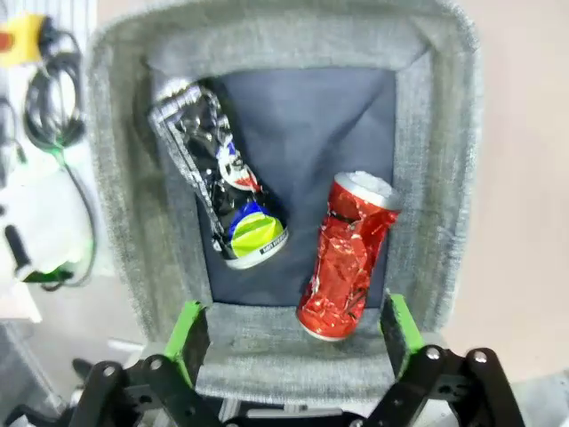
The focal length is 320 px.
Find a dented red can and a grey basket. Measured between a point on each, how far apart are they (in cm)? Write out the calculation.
Dented red can: pixel (347, 258), depth ~ 21.0 cm
Grey basket: pixel (437, 170), depth ~ 20.3 cm
Difference across the image ~ 8.7 cm
Depth difference = 21.0 - 20.3 = 0.7 cm
Total distance = sqrt(difference across the image**2 + depth difference**2) = sqrt(8.7**2 + 0.7**2) = 8.7 cm
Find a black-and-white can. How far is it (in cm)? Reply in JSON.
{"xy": [223, 197], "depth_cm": 22.3}
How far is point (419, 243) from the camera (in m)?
0.246
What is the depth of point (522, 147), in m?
0.216
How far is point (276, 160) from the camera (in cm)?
24.3
